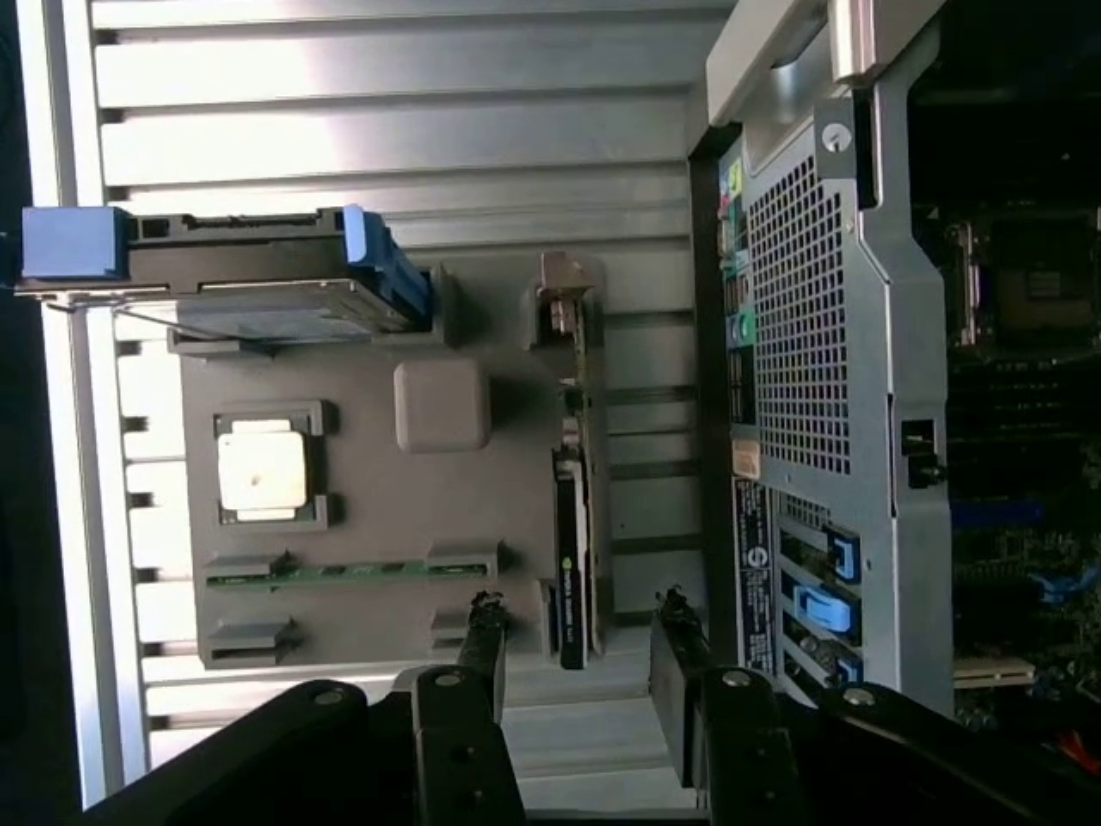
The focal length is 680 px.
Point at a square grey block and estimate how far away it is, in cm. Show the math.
Location: (441, 394)
Edges: (439, 359), (444, 452)
Size in the image = √((444 − 439)² + (452 − 359)²) = 93 px
Physical size ≈ 2.9 cm
Depth = focal length × physical size / size in the image = 680 × 2.9 / 93 = 21.2 cm
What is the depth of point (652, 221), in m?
0.356
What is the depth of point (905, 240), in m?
0.203
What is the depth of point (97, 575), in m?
0.354
